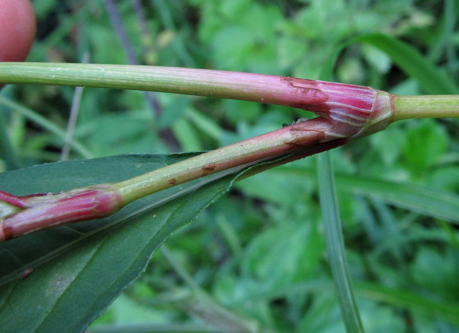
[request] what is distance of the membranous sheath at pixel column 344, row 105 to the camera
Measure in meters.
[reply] 0.074
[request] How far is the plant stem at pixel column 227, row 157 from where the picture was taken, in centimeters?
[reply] 7.4
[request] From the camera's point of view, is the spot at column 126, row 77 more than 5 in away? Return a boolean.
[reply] False
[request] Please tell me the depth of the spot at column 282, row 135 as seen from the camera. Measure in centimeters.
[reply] 7.5
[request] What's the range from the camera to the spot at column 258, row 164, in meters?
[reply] 0.075
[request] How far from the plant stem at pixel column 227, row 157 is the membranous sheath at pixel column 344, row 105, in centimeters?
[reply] 2.0
